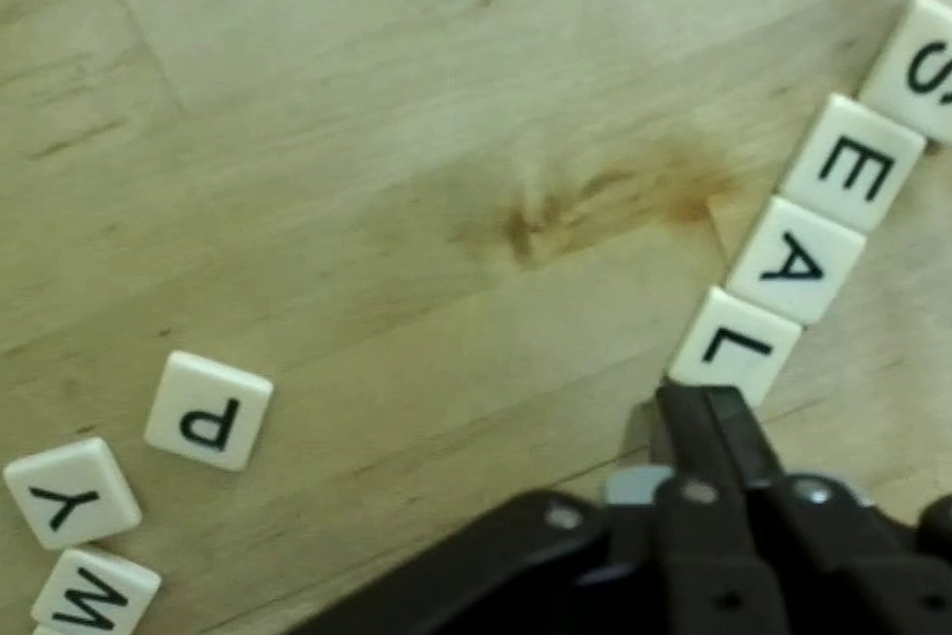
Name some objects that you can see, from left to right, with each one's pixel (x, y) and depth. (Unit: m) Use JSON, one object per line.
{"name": "white letter tile", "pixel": [77, 493], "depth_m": 0.179}
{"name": "white letter tile", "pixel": [204, 410], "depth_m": 0.174}
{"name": "white letter tile", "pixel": [731, 341], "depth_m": 0.176}
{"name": "white letter tile", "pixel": [796, 261], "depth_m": 0.170}
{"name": "white letter tile", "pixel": [853, 162], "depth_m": 0.163}

